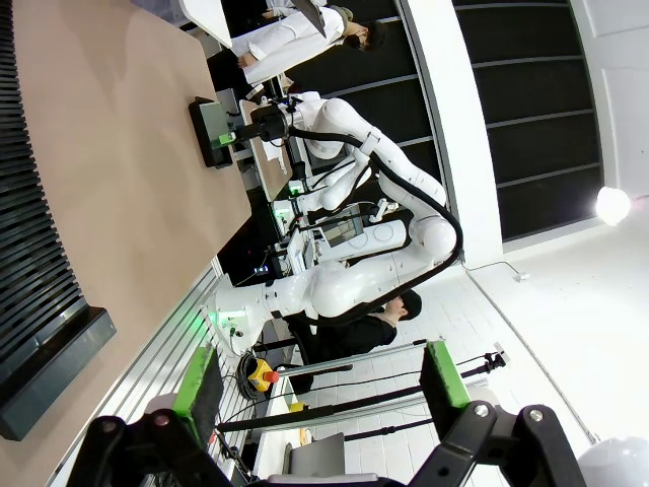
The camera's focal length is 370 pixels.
- Depth to the round ceiling lamp seen at (x=614, y=206), please.
- 2.31 m
- how far away is point (x=136, y=167) from the camera in this shot
- 0.53 m
- Depth to point (x=542, y=109), please.
- 4.27 m
- What's the distance from my viewpoint to point (x=561, y=368)?
- 2.66 m
